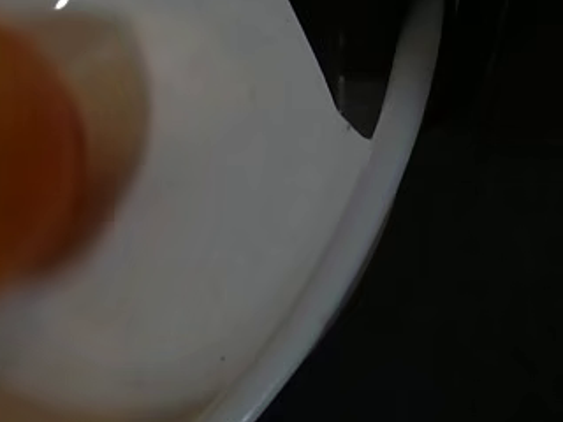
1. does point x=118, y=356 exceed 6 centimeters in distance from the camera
Yes
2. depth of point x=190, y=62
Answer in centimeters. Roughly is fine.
In this image, the depth of point x=190, y=62 is roughly 15 centimeters.
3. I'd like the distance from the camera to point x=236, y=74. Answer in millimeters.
From the lens, point x=236, y=74 is about 138 millimeters away.
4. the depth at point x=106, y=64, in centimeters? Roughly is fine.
The z-distance from the camera to point x=106, y=64 is 16 centimeters.
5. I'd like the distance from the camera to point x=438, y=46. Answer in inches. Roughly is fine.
In camera coordinates, point x=438, y=46 has a depth of 3 inches.
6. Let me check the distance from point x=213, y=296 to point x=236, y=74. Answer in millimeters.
The distance of point x=213, y=296 from point x=236, y=74 is about 44 millimeters.
